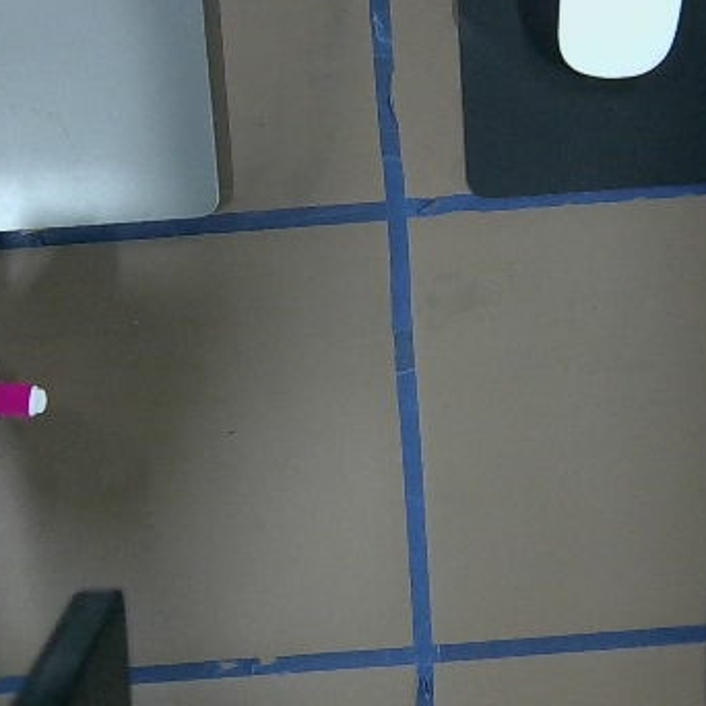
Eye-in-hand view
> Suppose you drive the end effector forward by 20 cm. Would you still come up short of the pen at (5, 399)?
Yes
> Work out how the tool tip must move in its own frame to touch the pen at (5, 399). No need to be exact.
Left by 17 cm, then down by 3 cm, then forward by 27 cm
